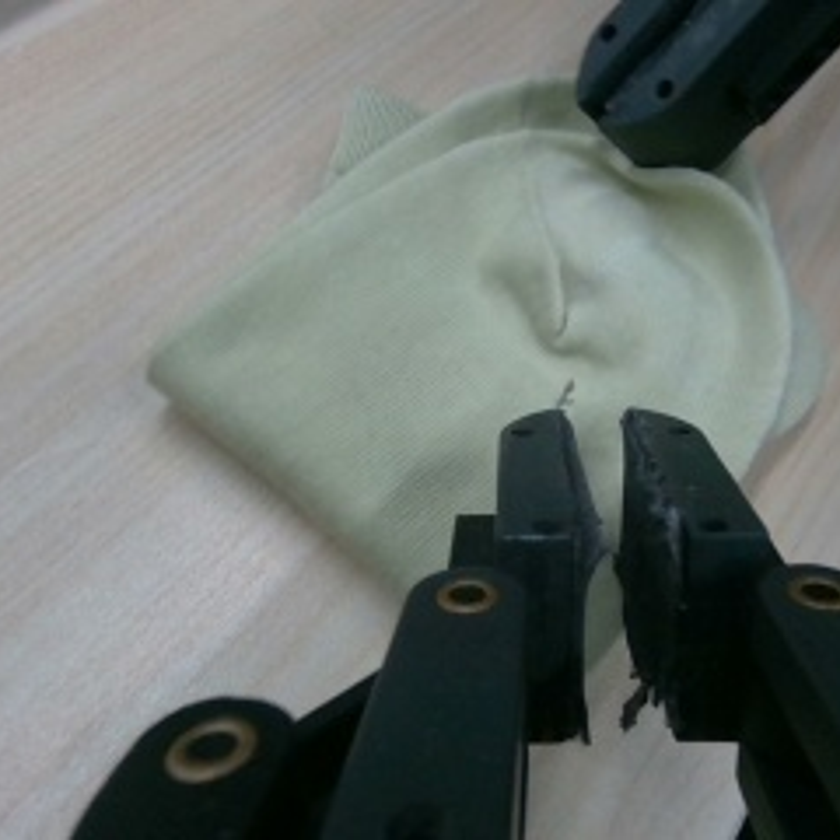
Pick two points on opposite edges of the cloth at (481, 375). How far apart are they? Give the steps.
Real span ≈ 7.7 cm
Endpoints: (339, 544), (654, 173)
Span in the image = √((654 − 339)² + (544 − 173)²) = 487 px
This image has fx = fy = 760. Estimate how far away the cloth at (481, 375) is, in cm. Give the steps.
Distance from the camera = focal length × real span / span in the image = 760 × 7.7 / 487 = 12.0 cm
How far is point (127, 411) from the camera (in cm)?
12.2
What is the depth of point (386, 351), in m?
0.107
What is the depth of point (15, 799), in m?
0.096
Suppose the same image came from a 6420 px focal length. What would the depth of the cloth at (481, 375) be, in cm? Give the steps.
Distance from the camera = focal length × real span / span in the image = 6420 × 7.7 / 487 = 101.5 cm
